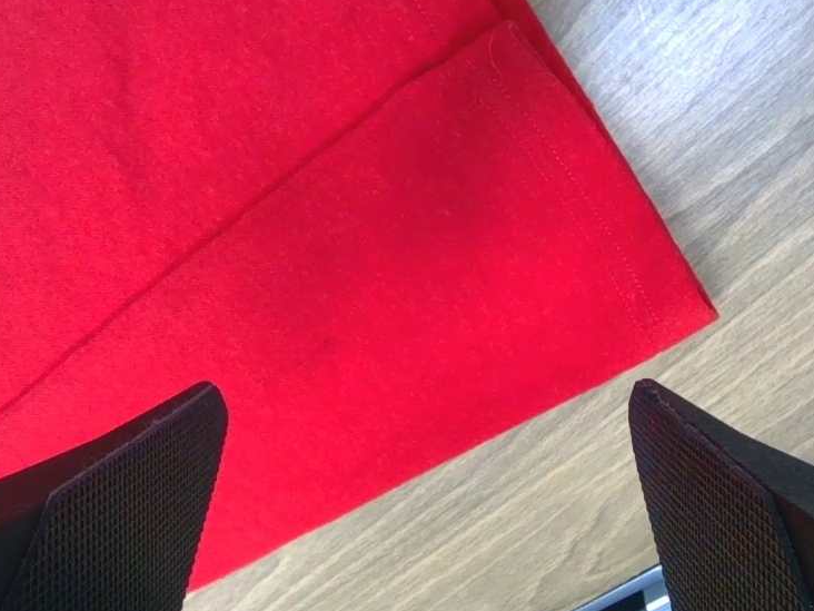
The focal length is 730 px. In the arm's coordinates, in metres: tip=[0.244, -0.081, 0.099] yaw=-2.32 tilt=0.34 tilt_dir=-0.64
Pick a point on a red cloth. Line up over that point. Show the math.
Red cloth: pixel (168, 144)
Where the gripper would land: (446, 226)
Offset right in the image ≈ -0.083 m
Offset up in the image ≈ 0.026 m
Image right, in the arm's axes = (cos(yaw), sin(yaw)) = (cos(-2.32), sin(-2.32)) = (-0.681, -0.732)
Image up, in the arm's axes = (-sin(yaw), cos(yaw)) = (0.732, -0.681)
Move = offset right × image right + offset up × image up = -0.083 × (-0.681, -0.732) + 0.026 × (0.732, -0.681) = (0.076, 0.043) m
Target = tip + move = (0.244, -0.081) + (0.076, 0.043) = (0.320, -0.038) m
Length of the move = √(0.076² + 0.043²) = 0.087 m
Lined up before moving (within 0.02 m)? 0.087 ≥ 0.02, so no
